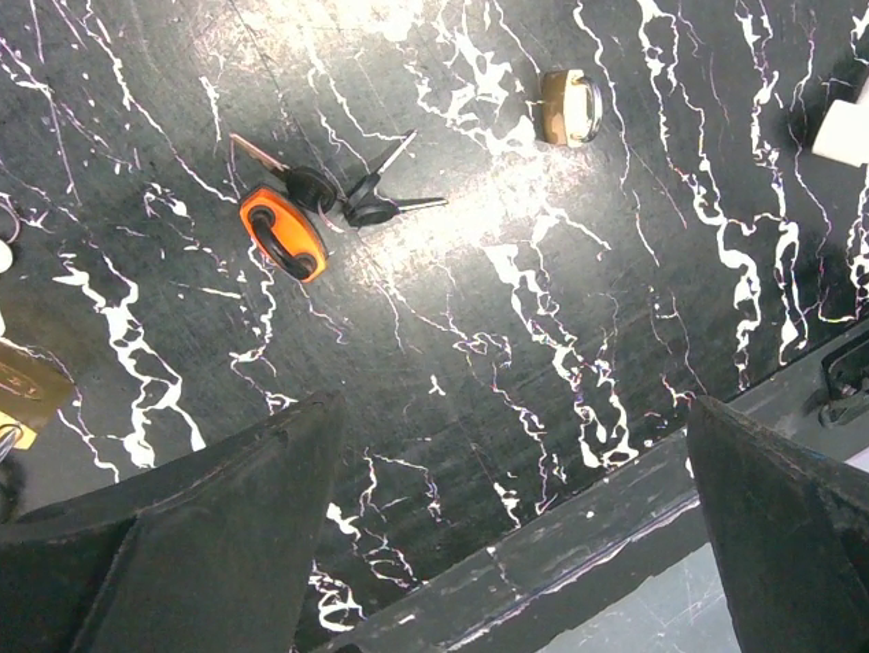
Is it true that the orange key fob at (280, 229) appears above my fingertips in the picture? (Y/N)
Y

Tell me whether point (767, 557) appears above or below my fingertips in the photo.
below

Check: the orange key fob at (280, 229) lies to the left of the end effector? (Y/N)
Y

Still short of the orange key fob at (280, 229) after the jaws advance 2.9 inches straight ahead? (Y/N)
Y

